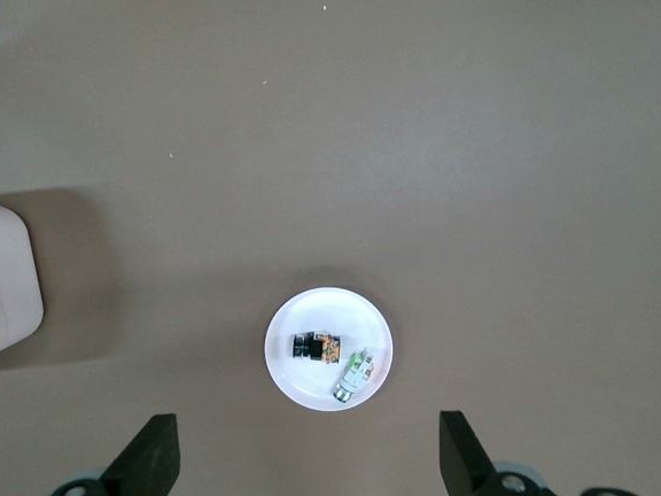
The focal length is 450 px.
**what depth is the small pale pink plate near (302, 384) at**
655 millimetres

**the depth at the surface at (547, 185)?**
619 millimetres

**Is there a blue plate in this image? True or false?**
false

